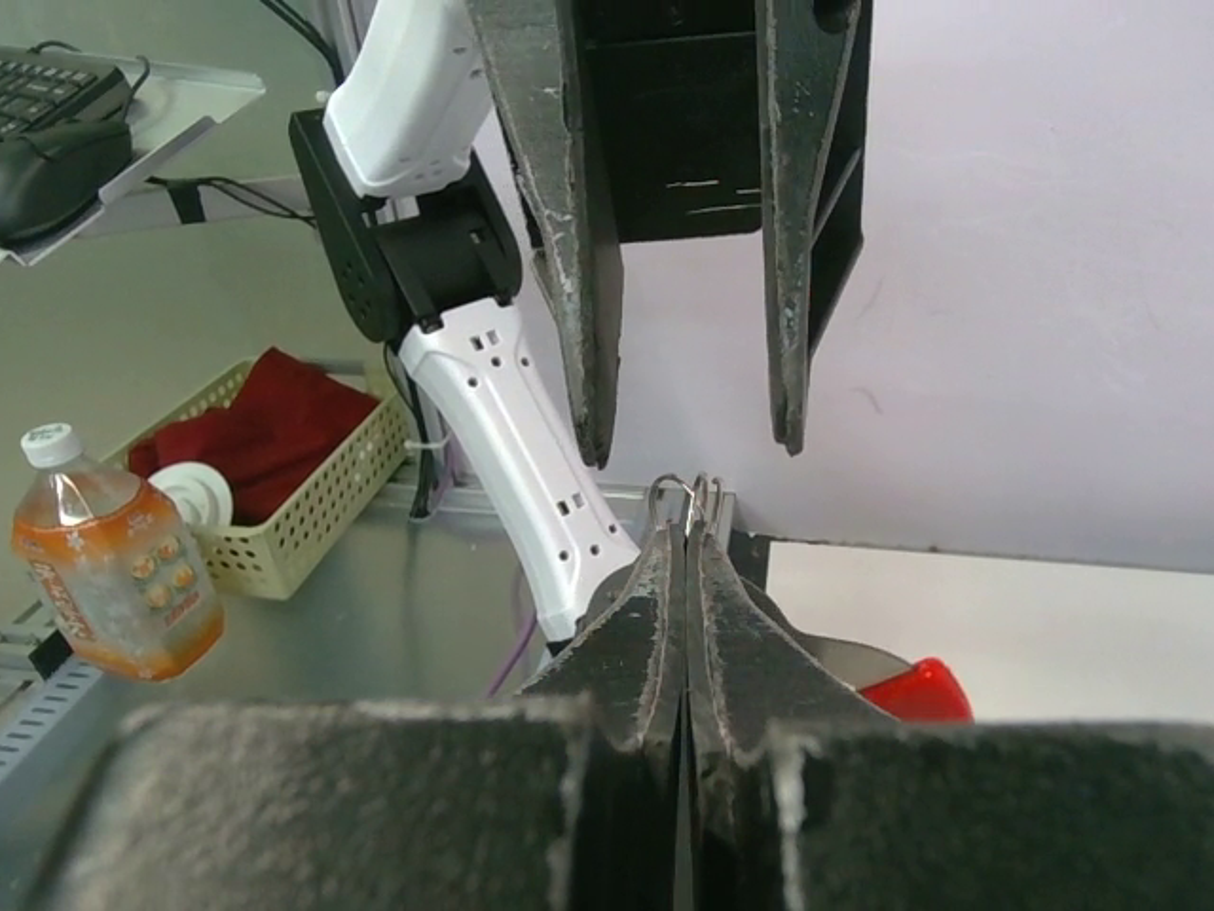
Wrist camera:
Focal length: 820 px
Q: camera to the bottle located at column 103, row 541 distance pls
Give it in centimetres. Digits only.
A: 54.0
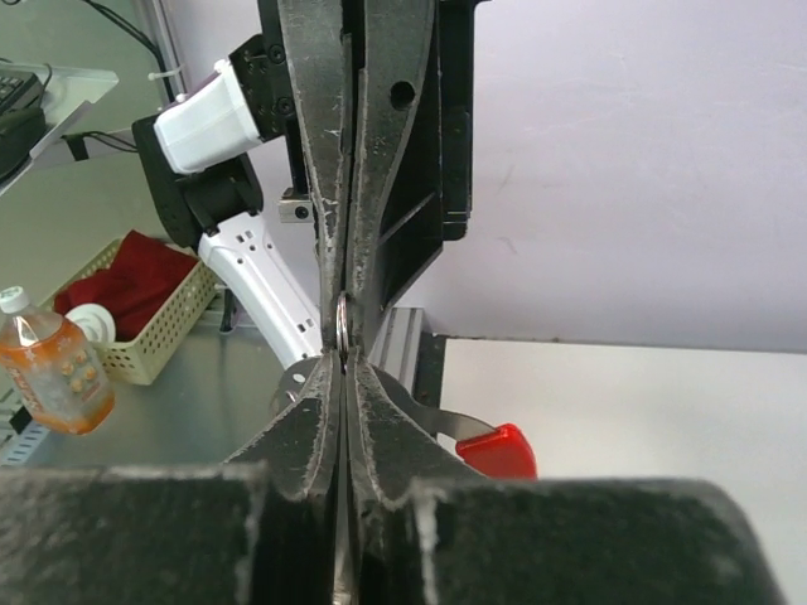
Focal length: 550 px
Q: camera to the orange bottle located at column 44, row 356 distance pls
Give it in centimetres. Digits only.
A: 61.6
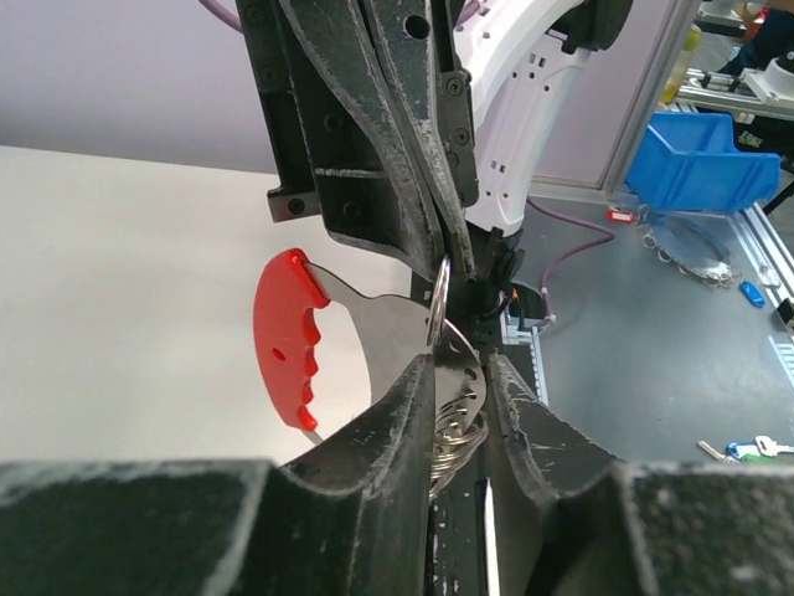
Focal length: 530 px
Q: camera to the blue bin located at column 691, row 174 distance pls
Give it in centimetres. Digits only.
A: 85.2
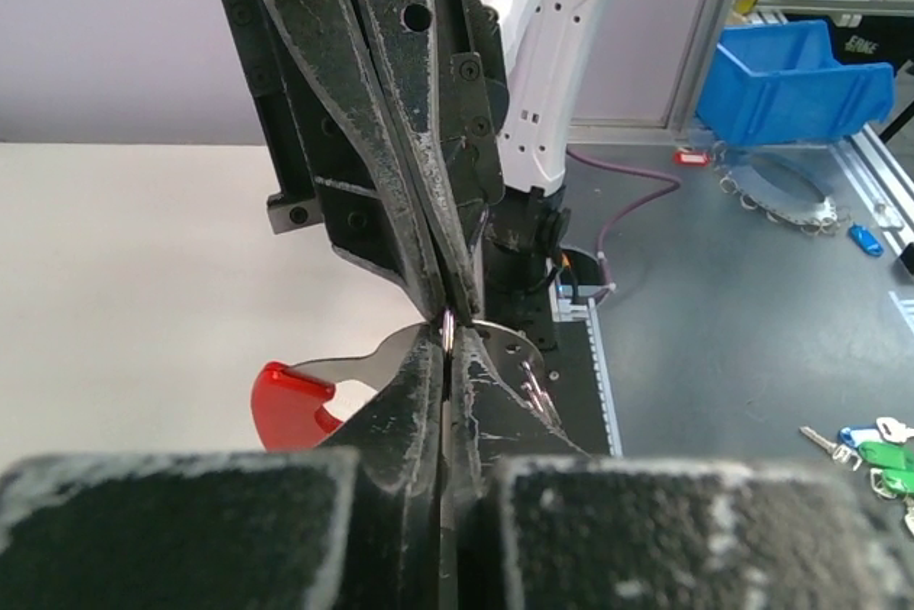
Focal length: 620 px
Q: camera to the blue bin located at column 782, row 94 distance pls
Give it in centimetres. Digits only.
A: 80.7
